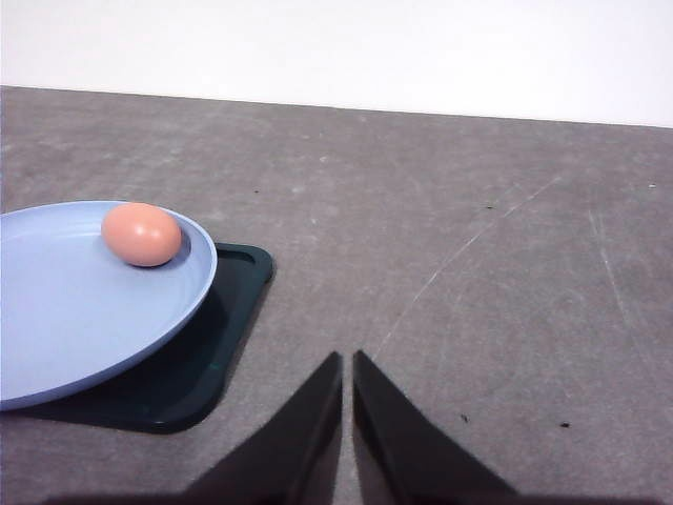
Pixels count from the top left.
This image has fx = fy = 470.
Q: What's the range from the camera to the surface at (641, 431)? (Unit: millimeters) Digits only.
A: 252
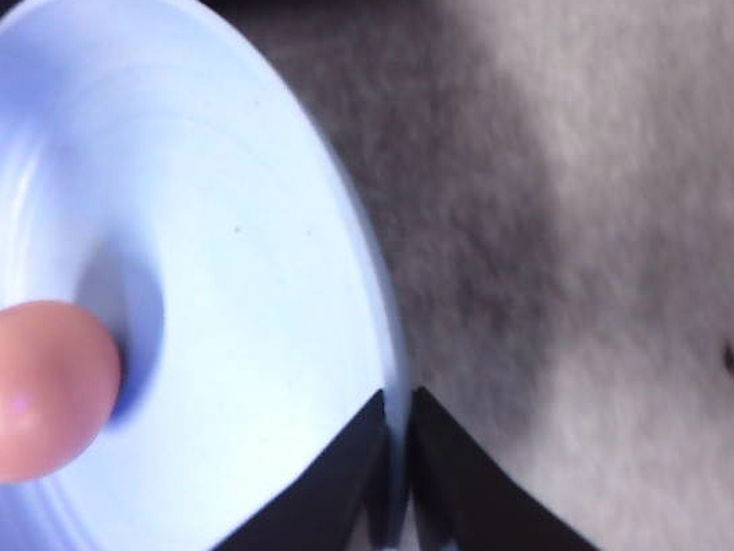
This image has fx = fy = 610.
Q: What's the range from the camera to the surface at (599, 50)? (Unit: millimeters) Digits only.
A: 126
